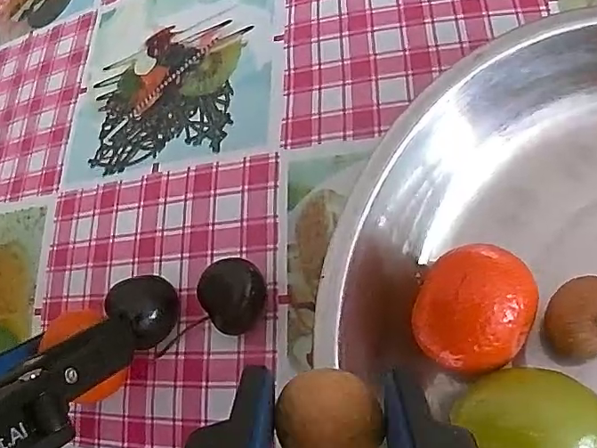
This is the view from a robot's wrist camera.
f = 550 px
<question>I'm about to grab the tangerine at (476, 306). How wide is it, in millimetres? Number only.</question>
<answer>35</answer>
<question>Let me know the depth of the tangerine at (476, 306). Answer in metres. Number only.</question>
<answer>0.152</answer>
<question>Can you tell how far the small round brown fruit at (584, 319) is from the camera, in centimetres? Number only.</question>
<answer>15.1</answer>
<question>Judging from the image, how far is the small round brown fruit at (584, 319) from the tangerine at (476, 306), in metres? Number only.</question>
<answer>0.036</answer>
